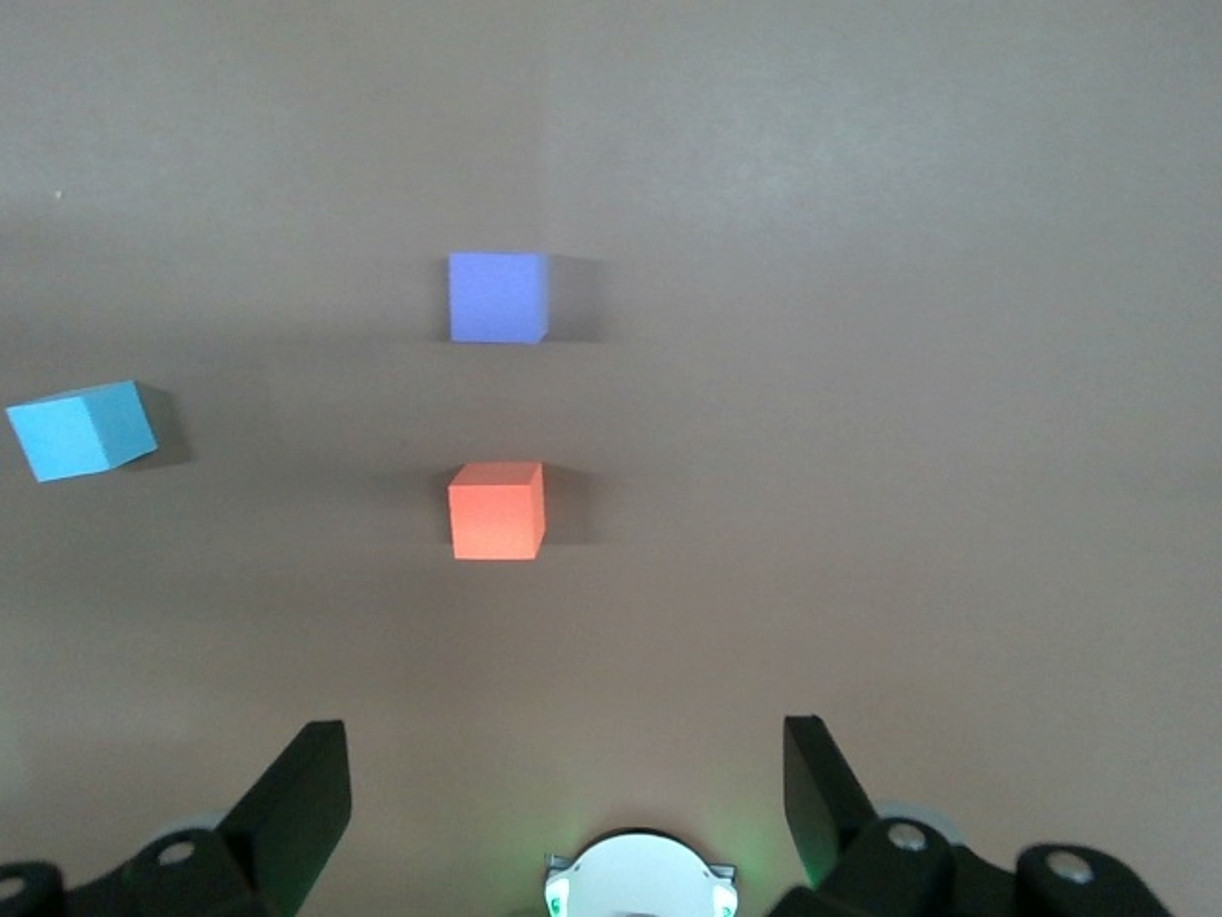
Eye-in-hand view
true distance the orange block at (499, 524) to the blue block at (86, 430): 32 centimeters
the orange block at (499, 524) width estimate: 7 centimeters
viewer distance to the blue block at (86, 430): 55 centimeters
